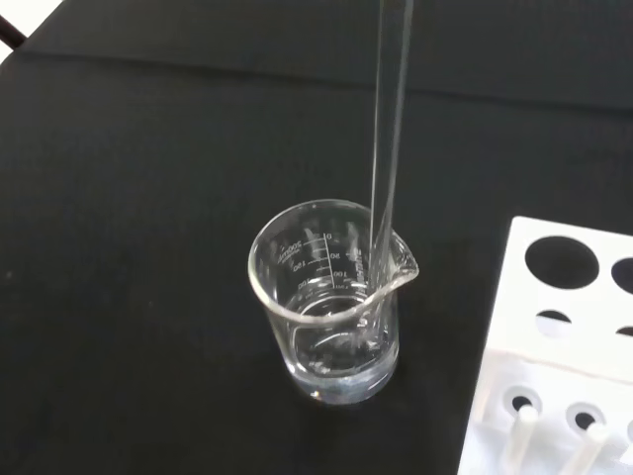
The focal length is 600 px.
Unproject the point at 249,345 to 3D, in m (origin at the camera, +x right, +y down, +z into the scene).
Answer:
(-0.040, 0.063, 0.352)

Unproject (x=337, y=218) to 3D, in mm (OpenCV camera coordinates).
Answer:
(9, -10, 292)

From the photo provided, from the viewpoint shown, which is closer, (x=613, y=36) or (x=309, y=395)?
(x=309, y=395)

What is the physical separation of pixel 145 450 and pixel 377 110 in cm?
28.4

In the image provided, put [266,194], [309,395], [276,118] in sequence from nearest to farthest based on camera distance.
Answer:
[309,395], [266,194], [276,118]

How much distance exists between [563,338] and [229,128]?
1.017 ft

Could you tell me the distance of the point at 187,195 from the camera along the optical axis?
433 millimetres

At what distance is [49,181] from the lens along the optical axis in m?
0.457

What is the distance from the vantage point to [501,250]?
374 millimetres

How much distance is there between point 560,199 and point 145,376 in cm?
27.9

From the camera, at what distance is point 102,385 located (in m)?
0.347

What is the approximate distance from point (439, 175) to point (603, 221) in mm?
107

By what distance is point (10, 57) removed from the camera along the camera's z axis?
568 millimetres

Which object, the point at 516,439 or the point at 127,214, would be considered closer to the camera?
the point at 516,439

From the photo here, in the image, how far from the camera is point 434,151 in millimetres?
432

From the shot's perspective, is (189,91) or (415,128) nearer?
(415,128)

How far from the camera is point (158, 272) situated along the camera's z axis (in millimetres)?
392

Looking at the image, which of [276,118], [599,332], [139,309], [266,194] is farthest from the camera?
[276,118]

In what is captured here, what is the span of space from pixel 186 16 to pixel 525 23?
12.12 inches

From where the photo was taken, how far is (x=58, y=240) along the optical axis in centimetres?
41.8

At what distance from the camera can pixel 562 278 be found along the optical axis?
26.6 centimetres

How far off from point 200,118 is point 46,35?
8.60 inches

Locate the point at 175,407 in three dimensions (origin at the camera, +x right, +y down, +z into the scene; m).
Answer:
(-0.079, 0.093, 0.333)
